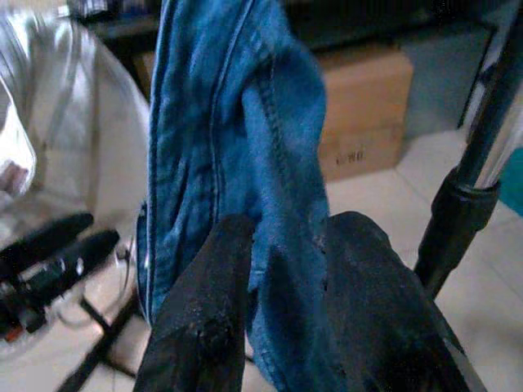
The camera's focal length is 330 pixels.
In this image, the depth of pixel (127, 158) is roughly 55 cm.
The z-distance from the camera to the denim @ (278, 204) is 14 cm.
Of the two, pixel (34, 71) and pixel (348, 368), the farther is pixel (34, 71).
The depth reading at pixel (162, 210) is 15 cm.
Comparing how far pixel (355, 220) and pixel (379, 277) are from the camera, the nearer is pixel (379, 277).
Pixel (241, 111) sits 15 cm from the camera.
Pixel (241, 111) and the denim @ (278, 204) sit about 5 cm from each other.
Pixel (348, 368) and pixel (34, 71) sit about 48 cm from each other.
